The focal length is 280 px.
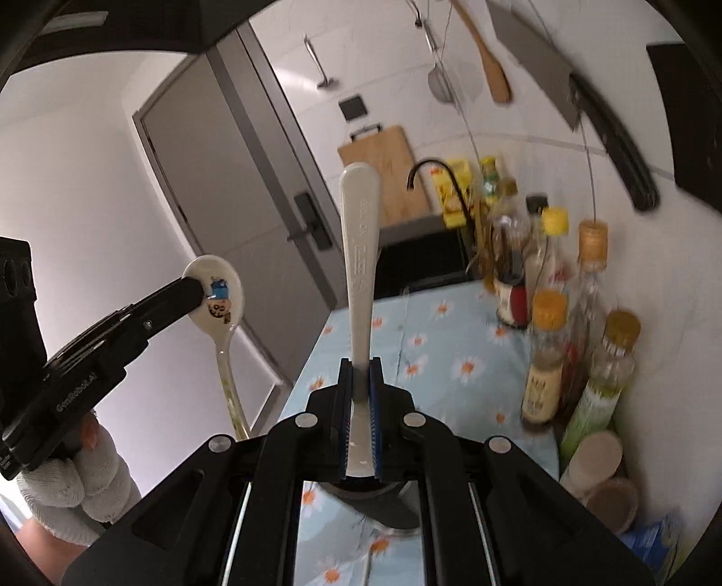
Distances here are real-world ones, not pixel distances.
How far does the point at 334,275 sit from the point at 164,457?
1330 millimetres

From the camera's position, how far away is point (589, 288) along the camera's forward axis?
7.25 inches

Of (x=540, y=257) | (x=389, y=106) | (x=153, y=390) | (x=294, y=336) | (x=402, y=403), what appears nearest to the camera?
(x=402, y=403)

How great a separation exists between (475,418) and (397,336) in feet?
0.858

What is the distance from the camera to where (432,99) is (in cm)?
76.7

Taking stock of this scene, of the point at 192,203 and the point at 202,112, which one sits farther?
the point at 192,203

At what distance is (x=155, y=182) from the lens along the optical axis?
1.189m

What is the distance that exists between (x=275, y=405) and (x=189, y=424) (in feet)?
2.278

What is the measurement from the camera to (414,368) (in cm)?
47.5

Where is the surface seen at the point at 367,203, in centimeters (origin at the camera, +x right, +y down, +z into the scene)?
(0.4, -3.7, 10.2)

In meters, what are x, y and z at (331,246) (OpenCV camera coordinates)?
(-0.120, -0.235, 1.229)

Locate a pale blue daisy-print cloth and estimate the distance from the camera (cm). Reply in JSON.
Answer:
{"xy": [451, 342], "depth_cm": 49.3}

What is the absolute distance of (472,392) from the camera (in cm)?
38.2

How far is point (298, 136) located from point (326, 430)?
114.8 centimetres

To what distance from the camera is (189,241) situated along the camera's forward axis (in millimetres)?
1380

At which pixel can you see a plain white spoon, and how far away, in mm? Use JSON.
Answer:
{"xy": [358, 252], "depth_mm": 105}

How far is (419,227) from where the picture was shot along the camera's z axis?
102.1 centimetres

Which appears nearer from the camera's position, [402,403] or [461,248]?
[402,403]

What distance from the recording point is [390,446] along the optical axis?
7.1cm
